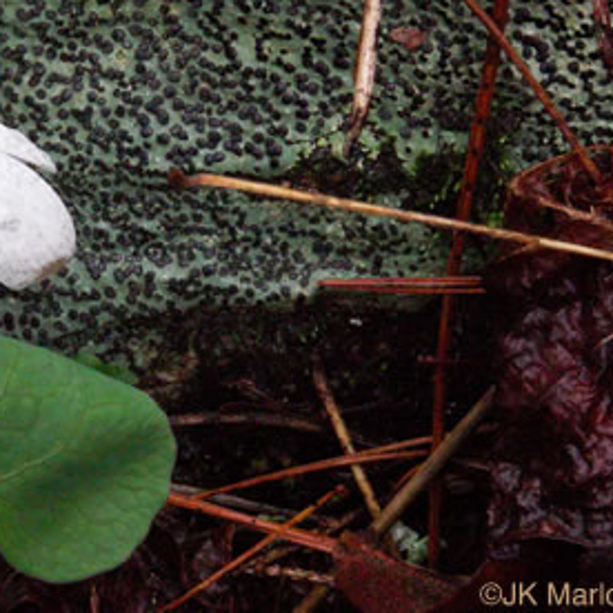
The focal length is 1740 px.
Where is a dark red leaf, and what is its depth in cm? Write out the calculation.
Pixel: (578, 363)
Endpoints: (569, 540), (600, 149)
Size in the image = sqrt((600 - 569)^2 + (540 - 149)^2) = 392 px
True size ≈ 4.5 cm
Distance from the camera = focal length * true size / size in the image = 1740 * 4.5 / 392 = 20.0 cm
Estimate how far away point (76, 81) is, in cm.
21.6
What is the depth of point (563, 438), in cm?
19.5
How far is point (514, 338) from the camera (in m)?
0.202
